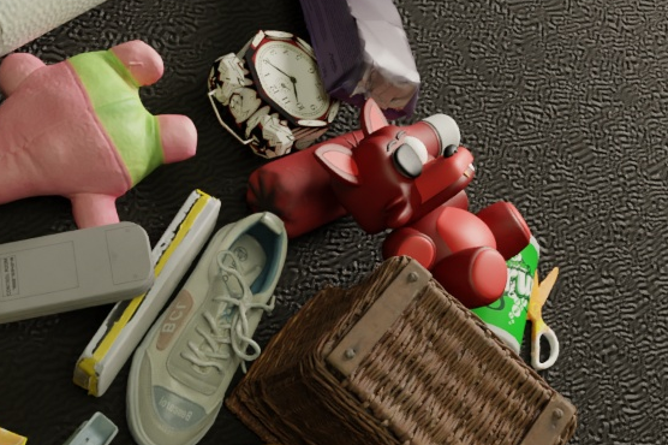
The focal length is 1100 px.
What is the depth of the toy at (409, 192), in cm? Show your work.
Opposite edges: (361, 111), (507, 281)
Real size across the view ≈ 20.0 cm
Size in the image = √((507 - 361)² + (281 - 111)²) = 224 px
Depth = focal length × real size / size in the image = 1100 × 20.0 / 224 = 98.2 cm
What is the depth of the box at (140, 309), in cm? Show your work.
Opposite edges: (213, 197), (82, 388)
Real size across the view ≈ 20.3 cm
Size in the image = √((213 - 82)² + (388 - 197)²) = 232 px
Depth = focal length × real size / size in the image = 1100 × 20.3 / 232 = 96.2 cm
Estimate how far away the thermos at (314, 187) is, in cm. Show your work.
Opposite edges: (276, 214), (445, 114)
Real size across the view ≈ 19.1 cm
Size in the image = √((445 - 276)² + (214 - 114)²) = 196 px
Depth = focal length × real size / size in the image = 1100 × 19.1 / 196 = 107.2 cm
